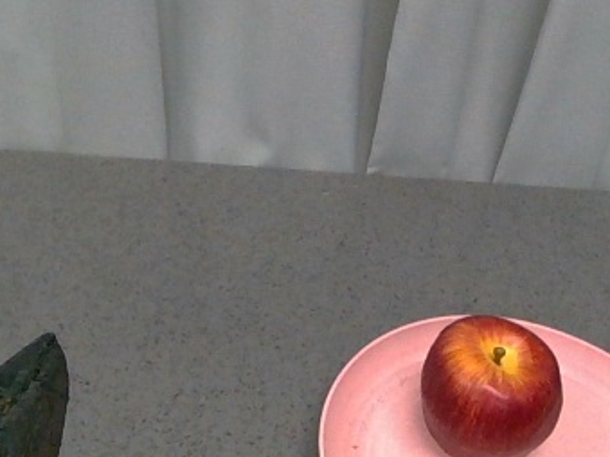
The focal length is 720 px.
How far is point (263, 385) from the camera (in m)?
0.471
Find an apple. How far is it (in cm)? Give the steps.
Pixel: (492, 376)
Edge pixels: (421, 393), (562, 393)
Apparent span = 562 - 421 = 141 px
True span ≈ 7.5 cm
Distance = focal length × true span / apparent span = 720 × 7.5 / 141 = 38.3 cm
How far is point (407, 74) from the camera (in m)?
0.648
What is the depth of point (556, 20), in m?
0.608
